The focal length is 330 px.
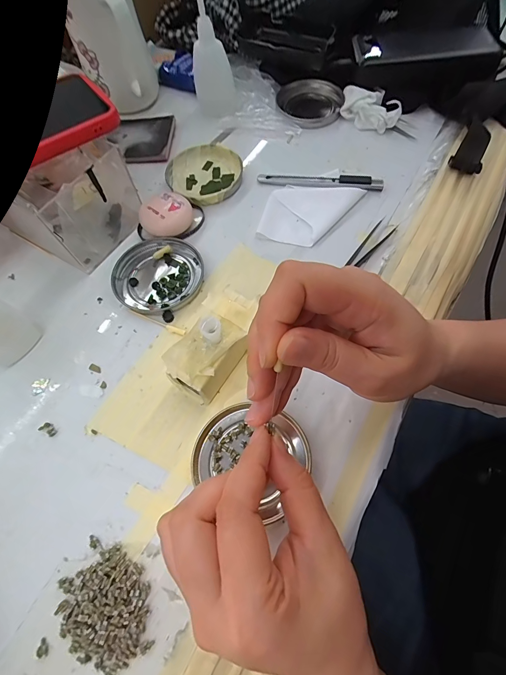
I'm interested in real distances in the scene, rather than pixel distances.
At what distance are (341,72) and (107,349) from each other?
1.307 feet

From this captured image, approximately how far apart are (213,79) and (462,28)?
28.9cm

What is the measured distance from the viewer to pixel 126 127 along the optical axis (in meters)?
0.403

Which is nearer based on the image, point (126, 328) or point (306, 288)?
point (306, 288)

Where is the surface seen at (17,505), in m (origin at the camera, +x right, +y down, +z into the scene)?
(-0.162, 0.117, 0.231)

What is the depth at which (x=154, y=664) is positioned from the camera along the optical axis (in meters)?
0.181

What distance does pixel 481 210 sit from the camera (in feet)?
1.028

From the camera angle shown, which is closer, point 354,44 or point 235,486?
point 235,486

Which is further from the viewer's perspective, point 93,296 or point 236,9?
point 236,9

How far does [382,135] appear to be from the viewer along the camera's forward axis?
375mm

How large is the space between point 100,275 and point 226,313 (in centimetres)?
14.4

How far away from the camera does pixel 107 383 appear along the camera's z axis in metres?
0.265

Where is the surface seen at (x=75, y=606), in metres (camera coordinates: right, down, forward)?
(-0.106, 0.163, 0.195)

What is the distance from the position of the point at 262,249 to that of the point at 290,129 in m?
0.172

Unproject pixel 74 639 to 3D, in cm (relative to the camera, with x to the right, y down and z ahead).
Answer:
(-10.4, 17.7, 18.9)

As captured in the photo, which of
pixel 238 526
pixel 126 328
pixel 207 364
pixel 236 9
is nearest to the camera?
pixel 238 526

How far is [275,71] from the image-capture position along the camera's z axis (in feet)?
1.382

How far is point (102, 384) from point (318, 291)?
20.0 cm

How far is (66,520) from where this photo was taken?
22.3 centimetres

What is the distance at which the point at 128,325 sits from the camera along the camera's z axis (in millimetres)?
288

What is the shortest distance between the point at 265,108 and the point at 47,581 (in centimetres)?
48.3

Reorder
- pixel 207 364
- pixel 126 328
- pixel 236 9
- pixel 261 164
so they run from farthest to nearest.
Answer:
pixel 236 9 → pixel 261 164 → pixel 126 328 → pixel 207 364

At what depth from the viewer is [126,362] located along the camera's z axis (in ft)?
0.891
